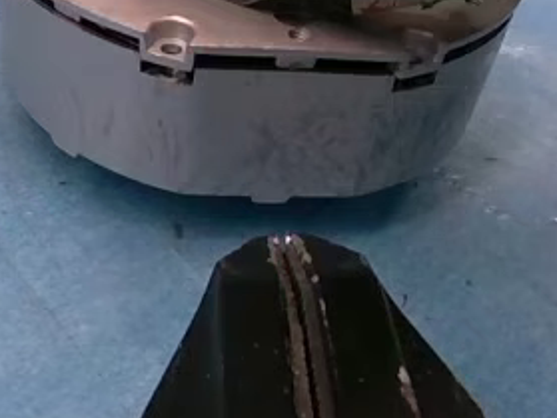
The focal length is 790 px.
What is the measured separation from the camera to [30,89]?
12.5cm

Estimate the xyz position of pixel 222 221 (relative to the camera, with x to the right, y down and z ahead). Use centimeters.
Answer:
(-1.0, 0.2, 13.3)

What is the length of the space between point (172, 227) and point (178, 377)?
0.057 metres

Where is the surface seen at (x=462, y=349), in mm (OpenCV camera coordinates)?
(28, 22, 125)

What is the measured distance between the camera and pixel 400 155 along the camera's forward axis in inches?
5.07

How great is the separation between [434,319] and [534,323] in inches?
0.70

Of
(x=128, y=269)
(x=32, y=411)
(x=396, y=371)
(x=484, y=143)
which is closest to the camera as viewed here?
(x=396, y=371)

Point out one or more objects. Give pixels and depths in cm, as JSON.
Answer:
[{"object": "motor housing", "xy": [230, 121], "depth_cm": 11.6}]

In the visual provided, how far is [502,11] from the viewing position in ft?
0.413

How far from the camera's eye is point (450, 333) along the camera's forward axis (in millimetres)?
127

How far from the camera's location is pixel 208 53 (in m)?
0.107

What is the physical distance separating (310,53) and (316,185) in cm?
2.5

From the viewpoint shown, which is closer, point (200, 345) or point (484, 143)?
point (200, 345)

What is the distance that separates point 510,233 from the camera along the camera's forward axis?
148 millimetres

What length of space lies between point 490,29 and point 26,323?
8.2 cm

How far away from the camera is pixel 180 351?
81 mm

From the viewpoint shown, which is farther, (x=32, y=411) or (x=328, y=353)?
(x=32, y=411)

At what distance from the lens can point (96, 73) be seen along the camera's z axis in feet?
0.371
